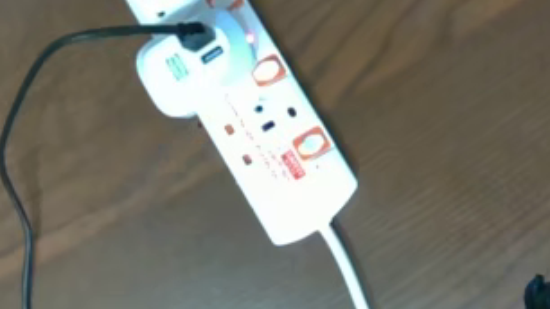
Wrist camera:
- Let me know the depth of the surface at <389, 164>. Answer in mm. Leave out the unit.
= 391
- Say the depth of the surface at <272, 94>. Answer in mm. Leave out the unit.
= 370
- how far the surface at <272, 94> from the surface at <486, 85>
Answer in mm. Leave out the unit.
= 137
- What's the z-distance of the surface at <347, 153> from the camera, in mm? Leave out the unit.
= 393
